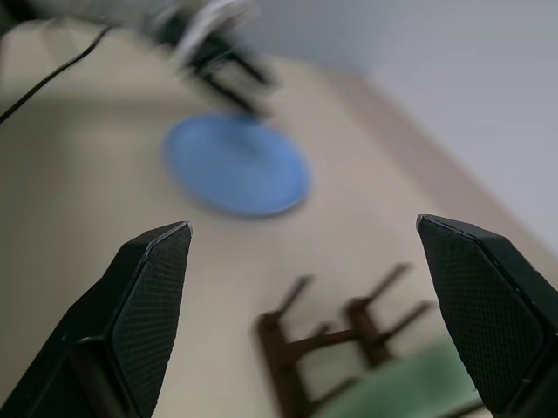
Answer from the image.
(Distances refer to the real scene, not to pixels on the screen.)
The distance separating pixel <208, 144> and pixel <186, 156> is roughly 4 cm.
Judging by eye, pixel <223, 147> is 49 cm from the camera.
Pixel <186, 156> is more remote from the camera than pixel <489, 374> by 37 cm.
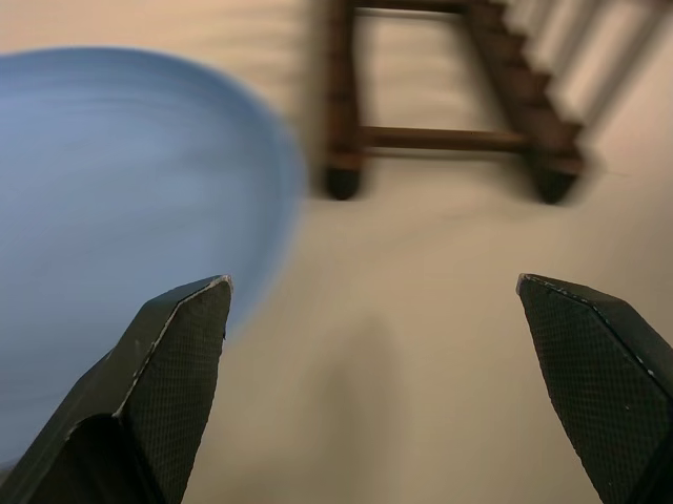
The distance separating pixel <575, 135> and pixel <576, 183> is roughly 3 cm.
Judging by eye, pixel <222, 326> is 10 cm from the camera.
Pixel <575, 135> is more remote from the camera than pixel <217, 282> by 11 cm.
